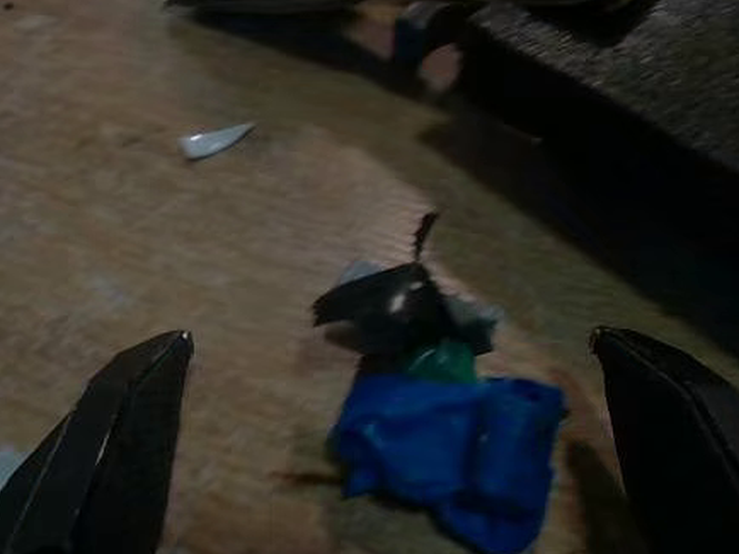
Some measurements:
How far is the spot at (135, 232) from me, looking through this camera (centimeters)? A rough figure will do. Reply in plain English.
15 cm from the camera.
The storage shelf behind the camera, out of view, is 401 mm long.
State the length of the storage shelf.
401 mm
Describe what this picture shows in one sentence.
In dim light, two dark gripper fingers frame a small pile of blue, green and black scraps on a brownish surface, with a pale pointed shard farther away.
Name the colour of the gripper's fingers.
Black
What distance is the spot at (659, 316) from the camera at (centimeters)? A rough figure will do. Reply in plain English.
Close to 14 cm.
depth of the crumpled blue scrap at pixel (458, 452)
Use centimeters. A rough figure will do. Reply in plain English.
It's 10 cm away.
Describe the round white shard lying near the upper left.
The white shard near the upper left isn't round; it is narrow and tapers to a point.
